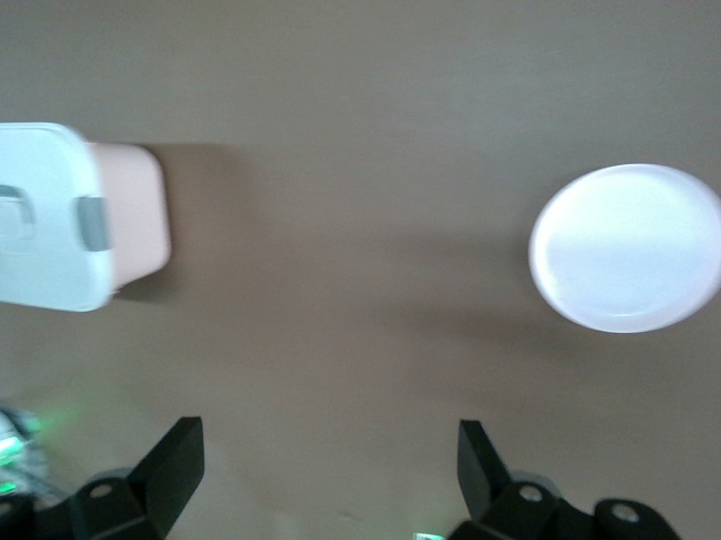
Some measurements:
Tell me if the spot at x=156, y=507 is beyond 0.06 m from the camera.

Yep

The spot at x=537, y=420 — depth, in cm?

55.5 cm

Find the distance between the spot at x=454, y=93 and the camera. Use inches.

19.7 in

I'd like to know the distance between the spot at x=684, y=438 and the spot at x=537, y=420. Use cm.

15.9 cm

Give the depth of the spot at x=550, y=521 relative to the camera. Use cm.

9.7 cm

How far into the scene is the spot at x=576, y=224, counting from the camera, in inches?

19.1 in

